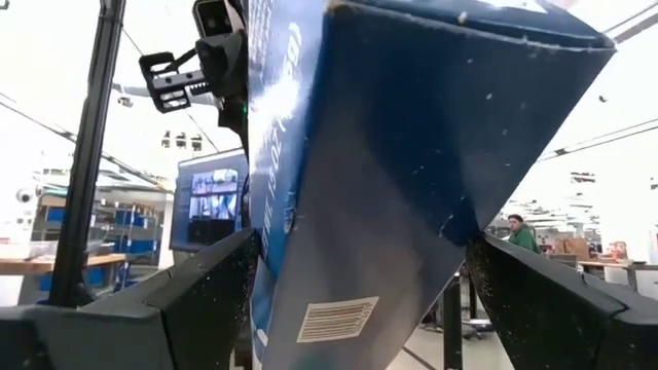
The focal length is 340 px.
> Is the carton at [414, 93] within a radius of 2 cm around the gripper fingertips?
No.
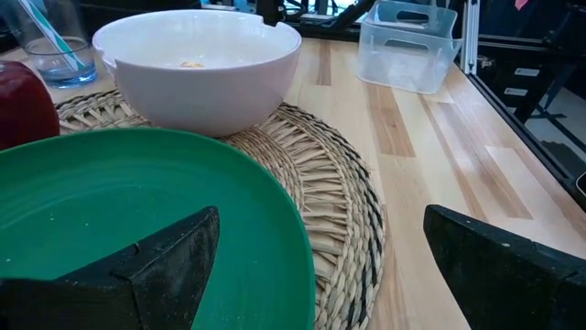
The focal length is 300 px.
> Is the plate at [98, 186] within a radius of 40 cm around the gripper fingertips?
Yes.
